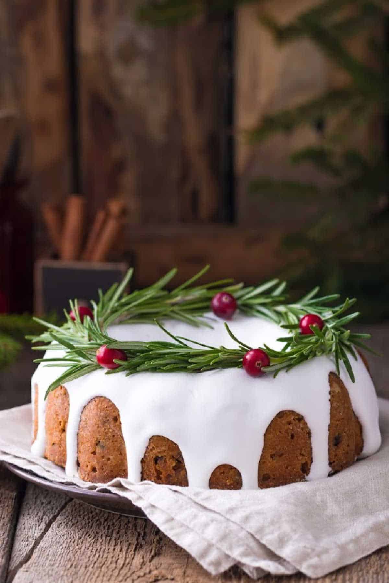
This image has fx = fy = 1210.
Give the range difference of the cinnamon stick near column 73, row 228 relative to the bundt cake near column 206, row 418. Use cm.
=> 48.5 cm
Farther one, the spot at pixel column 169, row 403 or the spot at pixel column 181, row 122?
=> The spot at pixel column 181, row 122
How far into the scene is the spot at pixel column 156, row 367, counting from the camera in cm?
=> 73.1 cm
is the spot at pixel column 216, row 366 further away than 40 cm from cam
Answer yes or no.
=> Yes
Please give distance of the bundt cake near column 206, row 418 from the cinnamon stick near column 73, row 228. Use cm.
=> 52.0 cm
